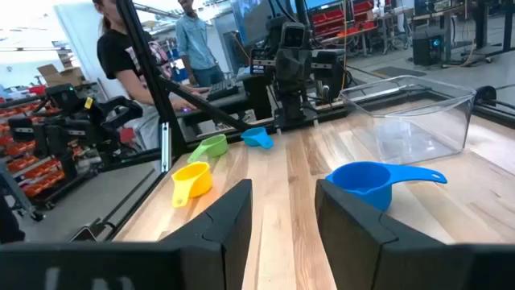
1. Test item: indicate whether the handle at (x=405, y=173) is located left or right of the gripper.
Right.
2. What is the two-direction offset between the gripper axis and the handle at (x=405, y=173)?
Right 17.2 centimetres, then down 9.4 centimetres.
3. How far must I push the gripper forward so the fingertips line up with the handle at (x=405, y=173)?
20.5 centimetres.
